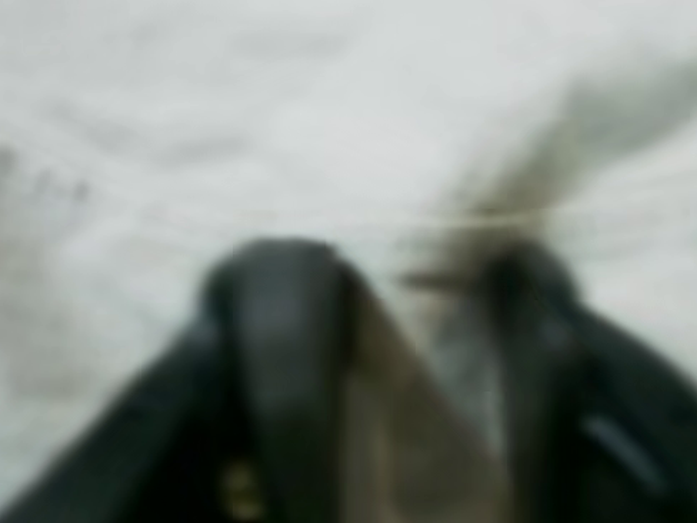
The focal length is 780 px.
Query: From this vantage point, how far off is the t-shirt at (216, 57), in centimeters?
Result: About 12.9 centimeters
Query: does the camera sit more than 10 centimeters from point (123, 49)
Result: Yep
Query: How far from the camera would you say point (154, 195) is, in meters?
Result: About 0.126 meters
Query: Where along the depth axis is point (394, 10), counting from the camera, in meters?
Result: About 0.125 meters
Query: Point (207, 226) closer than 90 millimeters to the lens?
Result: Nope
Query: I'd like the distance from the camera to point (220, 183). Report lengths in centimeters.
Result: About 12.4 centimeters
